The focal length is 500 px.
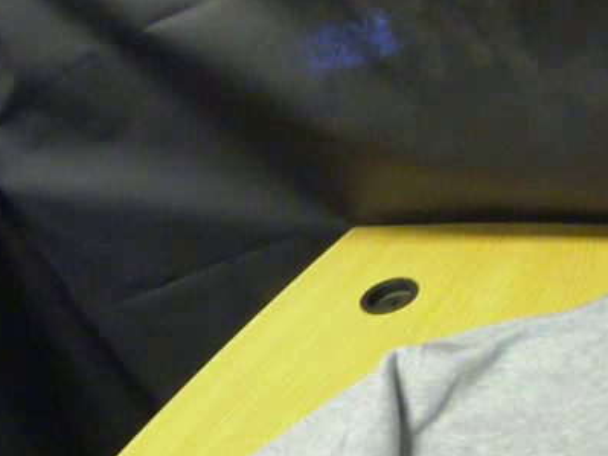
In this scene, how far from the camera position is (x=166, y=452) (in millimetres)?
332

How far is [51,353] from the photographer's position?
74.5 cm

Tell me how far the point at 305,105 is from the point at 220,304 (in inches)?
13.67

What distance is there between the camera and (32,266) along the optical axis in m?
0.730

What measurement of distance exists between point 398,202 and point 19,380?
26.45 inches

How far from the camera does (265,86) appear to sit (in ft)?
1.586

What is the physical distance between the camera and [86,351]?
0.784 metres

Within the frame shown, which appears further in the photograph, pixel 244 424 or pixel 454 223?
pixel 454 223

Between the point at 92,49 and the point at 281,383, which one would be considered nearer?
the point at 281,383

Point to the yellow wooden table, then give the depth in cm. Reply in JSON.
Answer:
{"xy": [294, 357], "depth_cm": 38.1}

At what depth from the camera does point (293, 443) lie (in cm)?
27.3

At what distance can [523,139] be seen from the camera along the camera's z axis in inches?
15.54

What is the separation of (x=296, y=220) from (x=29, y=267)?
1.580 ft

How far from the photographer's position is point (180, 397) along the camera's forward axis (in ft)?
1.332

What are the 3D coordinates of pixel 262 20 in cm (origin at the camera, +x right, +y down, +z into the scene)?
(-5.1, -23.0, 43.7)

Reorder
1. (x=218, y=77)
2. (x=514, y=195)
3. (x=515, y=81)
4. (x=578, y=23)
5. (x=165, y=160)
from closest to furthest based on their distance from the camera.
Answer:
1. (x=578, y=23)
2. (x=515, y=81)
3. (x=514, y=195)
4. (x=218, y=77)
5. (x=165, y=160)

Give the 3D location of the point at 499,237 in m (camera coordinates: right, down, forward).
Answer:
(0.186, 0.005, 0.446)

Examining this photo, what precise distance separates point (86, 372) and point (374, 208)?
60.3 centimetres
